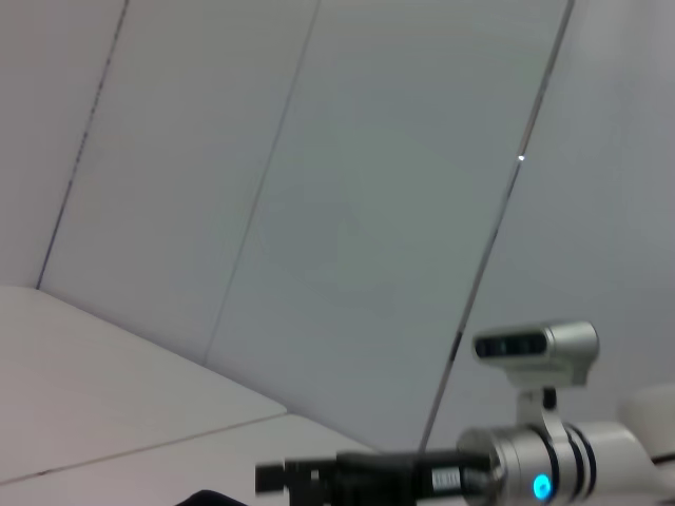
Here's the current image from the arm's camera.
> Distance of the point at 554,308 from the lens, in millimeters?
819 mm.
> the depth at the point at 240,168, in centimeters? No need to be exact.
103 cm.
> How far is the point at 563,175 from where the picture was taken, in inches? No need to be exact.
33 in.
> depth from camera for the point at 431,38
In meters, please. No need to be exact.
0.93 m.
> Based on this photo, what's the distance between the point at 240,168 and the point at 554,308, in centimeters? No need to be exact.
52 cm.
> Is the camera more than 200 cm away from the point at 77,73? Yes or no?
No.
